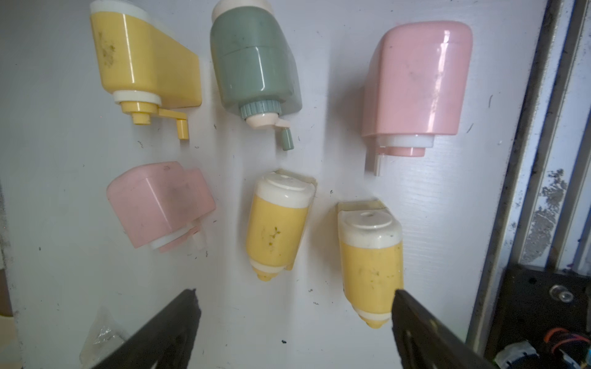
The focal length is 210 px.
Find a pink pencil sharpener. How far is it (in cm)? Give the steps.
Location: (161, 197)
Endpoints: (143, 165), (183, 241)
Size in pixels = sqrt((183 - 143)^2 + (241 - 165)^2) = 86 px
Actual size ≈ 7.5 cm
Depth = focal length * actual size / size in pixels = 210 * 7.5 / 86 = 18.3 cm
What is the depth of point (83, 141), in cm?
28.0
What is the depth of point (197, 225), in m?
0.244
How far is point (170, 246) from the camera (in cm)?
19.4
